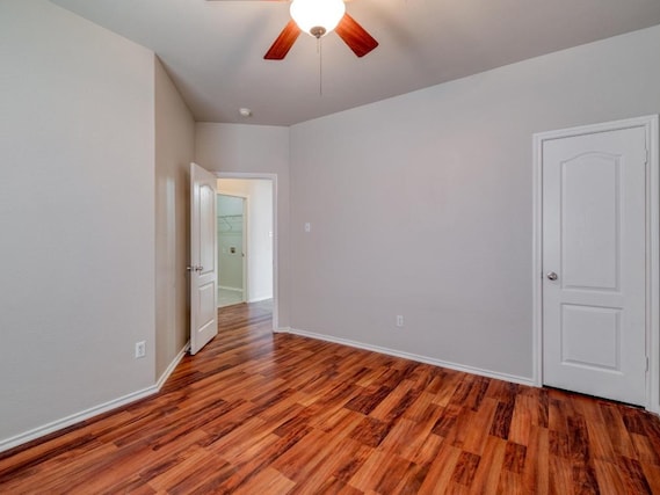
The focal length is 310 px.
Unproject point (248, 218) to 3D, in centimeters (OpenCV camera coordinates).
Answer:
(-160, -57, 600)

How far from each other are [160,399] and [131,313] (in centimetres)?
70

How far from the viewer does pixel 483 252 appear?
9.37 ft

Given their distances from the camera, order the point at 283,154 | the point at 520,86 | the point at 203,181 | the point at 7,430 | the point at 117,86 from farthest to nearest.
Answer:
1. the point at 283,154
2. the point at 203,181
3. the point at 520,86
4. the point at 117,86
5. the point at 7,430

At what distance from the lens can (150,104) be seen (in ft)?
7.82

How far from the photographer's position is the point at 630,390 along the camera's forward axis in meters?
2.37

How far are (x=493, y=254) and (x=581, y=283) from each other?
64 centimetres

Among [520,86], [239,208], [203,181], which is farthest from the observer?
[239,208]

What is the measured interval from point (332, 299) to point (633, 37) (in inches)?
132

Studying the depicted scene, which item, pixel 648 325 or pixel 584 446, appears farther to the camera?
pixel 648 325

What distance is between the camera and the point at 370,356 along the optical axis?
3319mm

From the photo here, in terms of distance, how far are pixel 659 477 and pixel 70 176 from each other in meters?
3.77

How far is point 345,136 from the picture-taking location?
3622 mm

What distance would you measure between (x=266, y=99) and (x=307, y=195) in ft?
3.94

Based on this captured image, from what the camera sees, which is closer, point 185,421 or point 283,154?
point 185,421

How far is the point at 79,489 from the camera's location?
1.46m

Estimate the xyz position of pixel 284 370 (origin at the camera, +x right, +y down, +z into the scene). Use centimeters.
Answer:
(-43, 116, 291)

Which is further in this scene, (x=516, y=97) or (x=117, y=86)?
(x=516, y=97)

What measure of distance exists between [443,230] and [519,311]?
93cm

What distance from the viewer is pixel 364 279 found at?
3537 mm

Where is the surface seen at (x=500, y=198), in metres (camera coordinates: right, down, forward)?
(1.48, -0.42, 2.78)

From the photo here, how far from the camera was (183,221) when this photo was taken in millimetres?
3273

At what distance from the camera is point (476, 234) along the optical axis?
9.46ft
